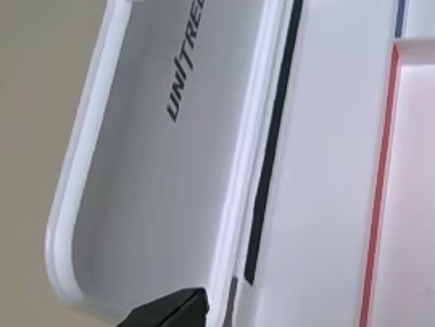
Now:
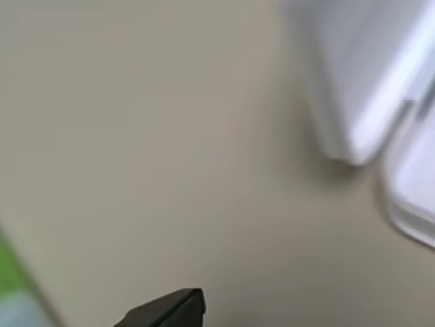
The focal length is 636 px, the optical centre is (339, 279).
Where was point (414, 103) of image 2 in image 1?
[239, 279]
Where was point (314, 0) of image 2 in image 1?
[104, 290]
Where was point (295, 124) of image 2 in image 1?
hidden
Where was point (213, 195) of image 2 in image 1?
out of view
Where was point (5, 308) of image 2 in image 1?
out of view
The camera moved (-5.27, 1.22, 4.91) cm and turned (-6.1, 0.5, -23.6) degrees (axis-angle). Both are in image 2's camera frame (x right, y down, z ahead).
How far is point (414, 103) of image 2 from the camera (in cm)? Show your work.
Match in image 1: (239, 279)
Lens distortion: small
Corrected for the turn = (239, 279) rotated by (6.1, -0.5, 23.6) degrees = (255, 171)
Parallax in x = 255 - 414 = -159 px
Pixels from centre = 255 - 339 = -84 px
Depth = (focal length × move right - pixels from centre × move ahead) / parallax = (636 × (-5.27) - (-84) × 4.91) / (-159) = (-3351.72 - (-412.44)) / (-159) = -2939.28 / (-159) = 18.5 cm
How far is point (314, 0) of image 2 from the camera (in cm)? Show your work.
Match in image 1: (104, 290)
Lens distortion: small
Corrected for the turn = (104, 290) rotated by (6.1, -0.5, 23.6) degrees = (124, 126)
Parallax in x = 124 - 314 = -190 px
Pixels from centre = 124 - 339 = -215 px
Depth = (focal length × move right - pixels from centre × move ahead) / parallax = (636 × (-5.27) - (-215) × 4.91) / (-190) = (-3351.72 - (-1055.65)) / (-190) = -2296.07 / (-190) = 12.1 cm
